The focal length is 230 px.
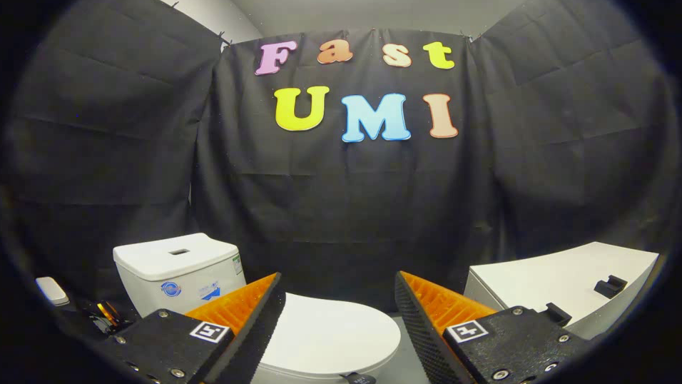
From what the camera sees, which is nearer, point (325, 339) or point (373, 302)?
point (325, 339)

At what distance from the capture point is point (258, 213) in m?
1.212

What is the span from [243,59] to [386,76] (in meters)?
0.964

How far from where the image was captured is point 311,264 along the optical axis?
1.205m

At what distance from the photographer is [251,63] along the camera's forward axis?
124.1 cm

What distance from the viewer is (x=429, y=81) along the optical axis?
118.4 cm

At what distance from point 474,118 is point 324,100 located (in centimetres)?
87.1

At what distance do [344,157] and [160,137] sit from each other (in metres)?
1.030

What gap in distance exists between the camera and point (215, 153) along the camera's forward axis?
1.226 meters

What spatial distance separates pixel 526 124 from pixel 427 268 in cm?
103.0

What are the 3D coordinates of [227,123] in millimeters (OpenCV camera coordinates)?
(-666, -453, 1203)

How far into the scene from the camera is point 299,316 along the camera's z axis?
0.527m

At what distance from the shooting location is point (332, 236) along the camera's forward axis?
1203 mm

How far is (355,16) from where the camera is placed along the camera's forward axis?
68.63 inches

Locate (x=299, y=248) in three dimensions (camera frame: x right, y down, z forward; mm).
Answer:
(-218, 345, 1206)

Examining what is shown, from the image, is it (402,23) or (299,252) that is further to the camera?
(402,23)

